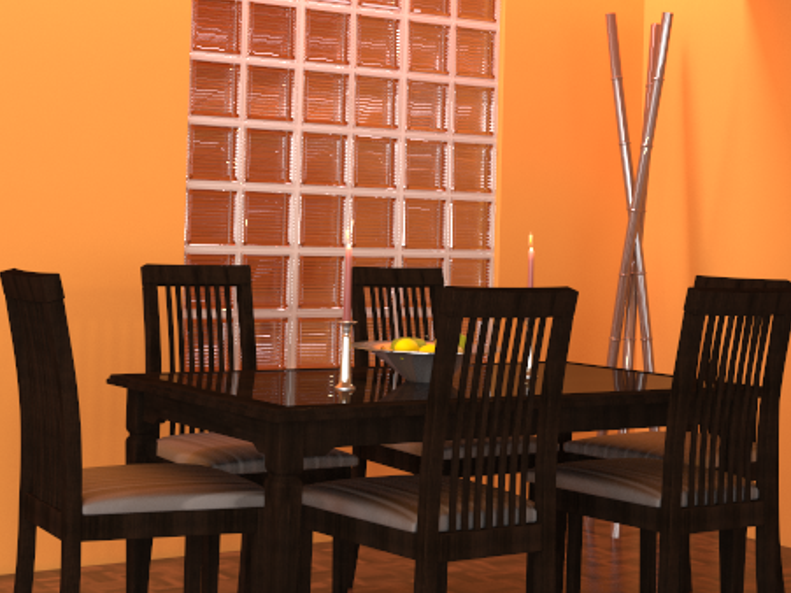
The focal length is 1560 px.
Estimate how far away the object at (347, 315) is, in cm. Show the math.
Edge pixels: (347, 219), (345, 391)
Real size ≈ 34.2 cm
Size in pixels = √((347 - 345)² + (391 - 219)²) = 172 px
Distance from the camera = focal length · real size / size in pixels = 1560 · 34.2 / 172 = 310.2 cm
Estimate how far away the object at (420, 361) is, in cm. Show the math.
Edge pixels: (360, 348), (468, 347)
Real size ≈ 23.1 cm
Size in pixels = √((468 - 360)² + (348 - 347)²) = 108 px
Distance from the camera = focal length · real size / size in pixels = 1560 · 23.1 / 108 = 333.7 cm
